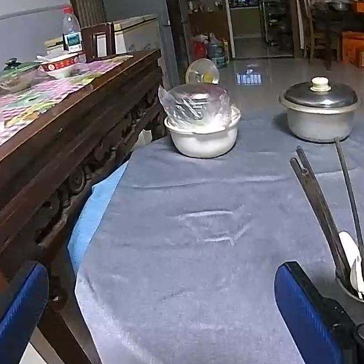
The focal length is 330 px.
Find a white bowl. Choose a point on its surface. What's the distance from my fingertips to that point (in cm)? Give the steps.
Where the fingertips would meet: pixel (158, 262), depth: about 13.1 cm
White bowl: pixel (202, 131), depth: about 70.6 cm
Ahead = object depth - fingertip depth = 70.6 - 13.1 = 57.5 cm
Right of the fingertips: about 9.6 cm
Down from the fingertips: about -13.4 cm
Total distance = sqrt(ahead^2 + right^2 + down^2) = sqrt(57.5^2 + 9.6^2 + (-13.4)^2) = 59.8 cm
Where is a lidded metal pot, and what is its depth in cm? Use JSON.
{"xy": [320, 112], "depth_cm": 67.5}
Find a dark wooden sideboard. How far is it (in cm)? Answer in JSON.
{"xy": [9, 174], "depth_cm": 45.3}
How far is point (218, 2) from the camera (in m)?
4.32
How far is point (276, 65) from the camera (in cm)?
396.1
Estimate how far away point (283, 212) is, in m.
0.54
